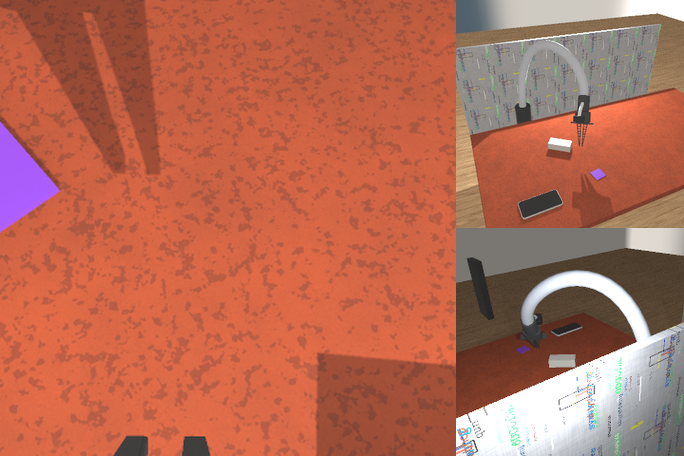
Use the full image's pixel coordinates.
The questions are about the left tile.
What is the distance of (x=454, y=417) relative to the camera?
17.1cm

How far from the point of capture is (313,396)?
0.571ft

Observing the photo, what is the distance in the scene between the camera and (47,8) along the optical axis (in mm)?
251

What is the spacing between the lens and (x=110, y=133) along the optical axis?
0.22m

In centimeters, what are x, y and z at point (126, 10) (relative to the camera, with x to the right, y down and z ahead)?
(-4.7, -10.0, 25.0)

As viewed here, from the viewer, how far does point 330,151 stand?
0.706 feet

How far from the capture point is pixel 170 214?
7.99 inches

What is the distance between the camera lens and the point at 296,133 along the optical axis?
0.22 meters

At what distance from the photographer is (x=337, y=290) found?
0.622 feet

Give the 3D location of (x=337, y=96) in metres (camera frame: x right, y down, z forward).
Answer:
(0.045, -0.055, 0.227)

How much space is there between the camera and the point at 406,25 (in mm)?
245
